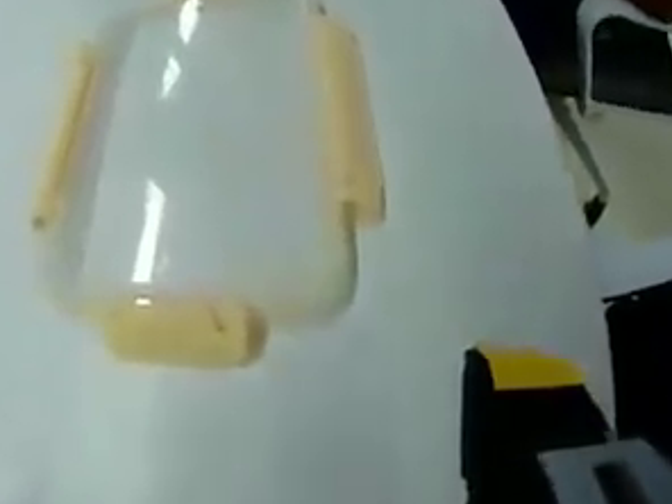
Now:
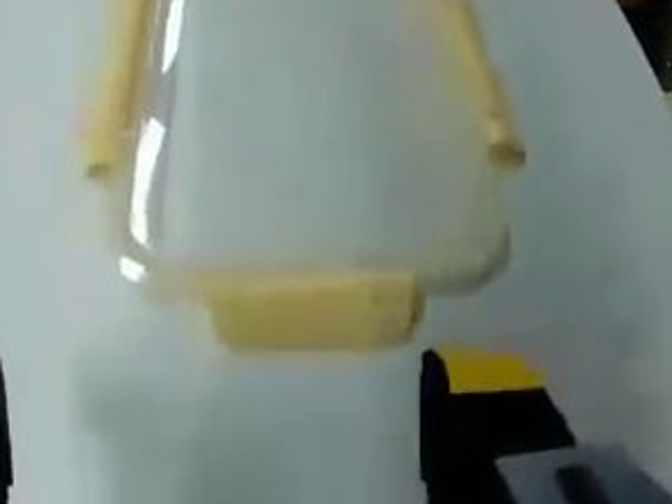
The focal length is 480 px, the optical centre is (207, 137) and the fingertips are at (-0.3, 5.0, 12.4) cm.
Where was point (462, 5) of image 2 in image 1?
[344, 77]
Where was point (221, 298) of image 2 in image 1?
[110, 320]
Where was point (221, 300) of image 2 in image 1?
[110, 322]
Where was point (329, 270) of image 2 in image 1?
[190, 302]
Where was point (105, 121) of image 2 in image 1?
[47, 181]
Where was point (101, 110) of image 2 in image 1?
[45, 171]
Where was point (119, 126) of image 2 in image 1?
[55, 186]
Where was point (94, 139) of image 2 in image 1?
[37, 196]
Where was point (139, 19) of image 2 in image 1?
[81, 95]
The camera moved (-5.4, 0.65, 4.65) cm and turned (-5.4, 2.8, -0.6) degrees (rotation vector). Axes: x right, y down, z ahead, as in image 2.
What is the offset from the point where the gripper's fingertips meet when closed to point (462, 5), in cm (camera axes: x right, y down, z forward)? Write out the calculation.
Match in image 1: (344, 77)
Lens distortion: too large to triangulate
Depth by eye ≈ 18.6 cm
Right of the camera ≈ 11.3 cm
Down from the camera ≈ -5.9 cm
From the fingertips = (right, down, depth) - fingertips = (11.3, -5.9, 18.6) - (-0.3, 5.0, 12.4) = (11.6, -10.9, 6.2) cm
Between the fingers? no
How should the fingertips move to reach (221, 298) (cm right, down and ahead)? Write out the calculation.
Match in image 1: (110, 320)
Lens distortion: significant, but it mostly cancels in the depth
Corrected for the turn = (110, 320) rotated by (5.4, -2.8, 0.6) degrees = (87, 270)
Parallax in x = 87 - 221 = -134 px
Pixels from centre = 87 - 207 = -120 px
Depth = (focal length · move right - pixels from centre · move ahead) / parallax = (480 · (-5.4) - (-120) · 4.65) / (-134) = (-2592 - (-558)) / (-134) = -2034 / (-134) = 15.2 cm
Right of the camera ≈ 0.5 cm
Down from the camera ≈ 5.3 cm
From the fingertips = (right, down, depth) - fingertips = (0.5, 5.3, 15.2) - (-0.3, 5.0, 12.4) = (0.8, 0.3, 2.8) cm
Between the fingers? no
